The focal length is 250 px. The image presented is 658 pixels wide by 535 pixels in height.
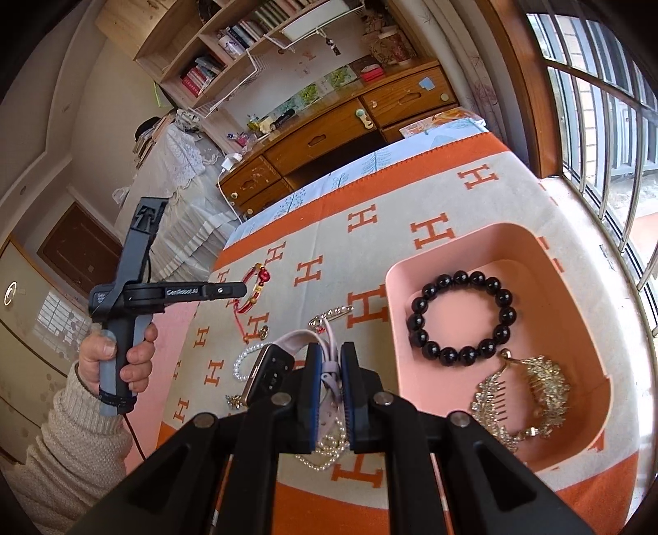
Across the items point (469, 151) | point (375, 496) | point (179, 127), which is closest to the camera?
point (375, 496)

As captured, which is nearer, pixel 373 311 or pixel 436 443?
pixel 436 443

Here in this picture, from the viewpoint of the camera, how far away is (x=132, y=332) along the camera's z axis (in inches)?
7.36

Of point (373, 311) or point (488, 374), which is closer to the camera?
point (488, 374)

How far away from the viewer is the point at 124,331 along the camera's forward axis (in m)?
0.180

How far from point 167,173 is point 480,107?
161.9 cm

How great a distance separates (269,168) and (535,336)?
1154 millimetres

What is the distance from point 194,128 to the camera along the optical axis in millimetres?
1065

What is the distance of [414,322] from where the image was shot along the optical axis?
19.9 centimetres

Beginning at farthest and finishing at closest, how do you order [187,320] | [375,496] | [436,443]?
[187,320]
[375,496]
[436,443]

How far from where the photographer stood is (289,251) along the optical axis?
0.412 meters

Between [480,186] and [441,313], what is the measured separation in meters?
0.178

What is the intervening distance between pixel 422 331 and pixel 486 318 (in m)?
0.055

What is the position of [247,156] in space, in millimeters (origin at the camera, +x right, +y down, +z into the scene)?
(-403, -622, 1073)

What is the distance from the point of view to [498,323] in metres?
0.164

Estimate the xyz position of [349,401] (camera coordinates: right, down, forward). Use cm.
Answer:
(0.7, 4.1, 8.2)

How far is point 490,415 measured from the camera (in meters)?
0.127

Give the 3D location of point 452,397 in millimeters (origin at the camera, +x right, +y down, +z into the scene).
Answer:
(90, 83, 156)

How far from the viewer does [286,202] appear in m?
0.564

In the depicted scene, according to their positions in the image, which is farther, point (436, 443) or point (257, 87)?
point (257, 87)

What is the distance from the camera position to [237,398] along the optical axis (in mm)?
283

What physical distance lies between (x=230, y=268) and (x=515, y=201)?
52.9cm

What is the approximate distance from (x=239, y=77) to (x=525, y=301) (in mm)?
1657
